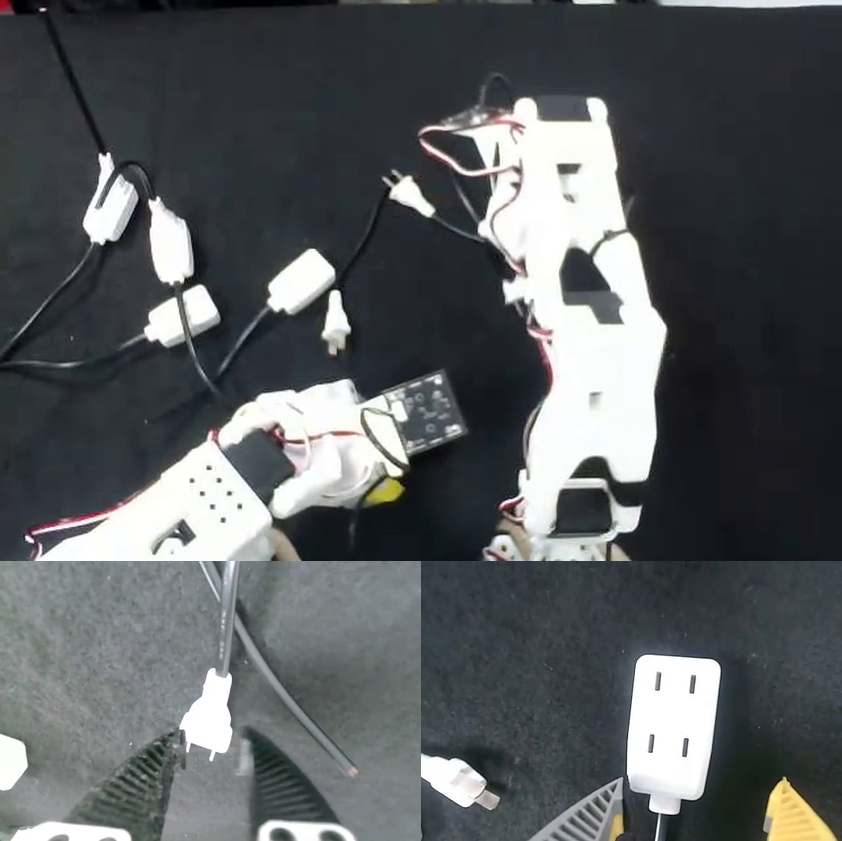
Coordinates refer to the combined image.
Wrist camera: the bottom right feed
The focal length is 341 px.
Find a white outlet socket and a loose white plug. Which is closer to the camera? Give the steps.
White outlet socket: pixel (674, 733), depth ≈ 11.7 cm
Loose white plug: pixel (465, 786), depth ≈ 14.3 cm
Comparison: 11.7 < 14.3
Closer: white outlet socket
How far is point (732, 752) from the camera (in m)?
0.136
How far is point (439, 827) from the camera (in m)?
0.165
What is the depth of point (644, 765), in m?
0.118
